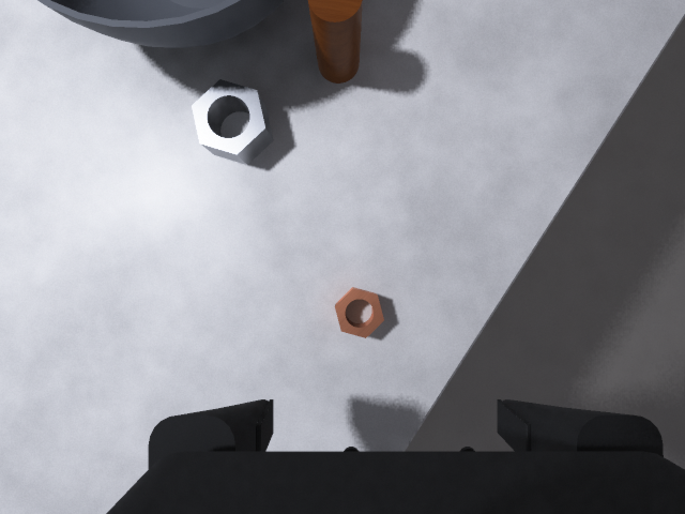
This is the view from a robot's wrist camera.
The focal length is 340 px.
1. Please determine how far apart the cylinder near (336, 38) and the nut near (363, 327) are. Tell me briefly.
Somewhere around 0.153 m.
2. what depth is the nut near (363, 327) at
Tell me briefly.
Roughly 0.195 m from the viewpoint.
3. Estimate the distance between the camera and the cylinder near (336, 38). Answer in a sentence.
It's 0.169 m away.
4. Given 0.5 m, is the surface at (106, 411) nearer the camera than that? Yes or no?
yes
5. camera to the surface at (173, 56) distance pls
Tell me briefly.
Maybe 0.214 m.
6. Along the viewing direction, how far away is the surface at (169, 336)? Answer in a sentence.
The depth is 0.211 m.
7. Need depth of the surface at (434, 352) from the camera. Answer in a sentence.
It's roughly 0.207 m from the lens.
